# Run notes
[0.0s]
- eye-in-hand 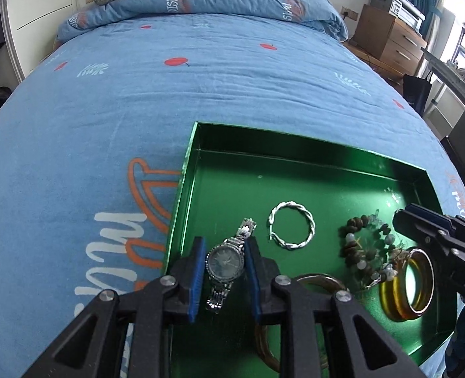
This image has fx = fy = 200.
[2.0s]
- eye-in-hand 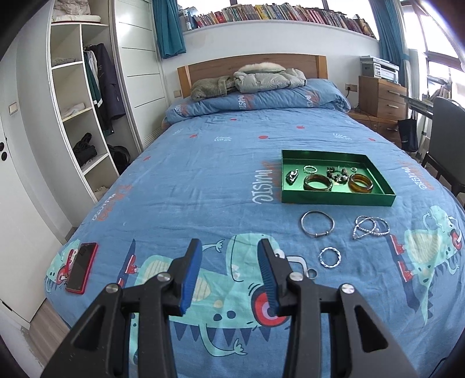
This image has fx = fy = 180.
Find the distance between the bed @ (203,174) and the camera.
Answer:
21.5 inches.
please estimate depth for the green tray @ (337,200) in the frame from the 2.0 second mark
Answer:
13.6 inches.
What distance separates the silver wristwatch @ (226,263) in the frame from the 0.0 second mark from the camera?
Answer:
4.2 inches.
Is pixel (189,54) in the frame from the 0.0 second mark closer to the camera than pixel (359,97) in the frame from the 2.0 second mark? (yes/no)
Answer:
Yes.
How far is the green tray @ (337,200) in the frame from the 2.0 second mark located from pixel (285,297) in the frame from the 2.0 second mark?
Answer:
13.9 inches.
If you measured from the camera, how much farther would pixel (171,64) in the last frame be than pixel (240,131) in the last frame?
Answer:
26.2 inches.
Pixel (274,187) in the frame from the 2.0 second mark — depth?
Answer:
17.2 inches.
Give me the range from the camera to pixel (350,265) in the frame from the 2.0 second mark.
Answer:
9.5 inches.
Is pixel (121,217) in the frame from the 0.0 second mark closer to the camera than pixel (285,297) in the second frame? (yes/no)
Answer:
No.
